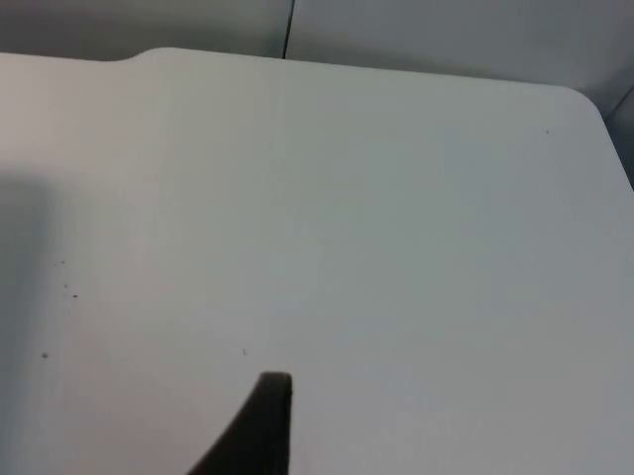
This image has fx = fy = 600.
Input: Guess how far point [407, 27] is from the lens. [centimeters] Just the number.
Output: 63.5
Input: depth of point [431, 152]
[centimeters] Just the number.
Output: 59.7
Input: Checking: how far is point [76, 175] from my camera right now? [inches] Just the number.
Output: 20.0
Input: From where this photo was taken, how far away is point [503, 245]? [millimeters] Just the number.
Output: 546
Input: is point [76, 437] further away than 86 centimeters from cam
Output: no
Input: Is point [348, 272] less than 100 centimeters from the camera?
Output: yes
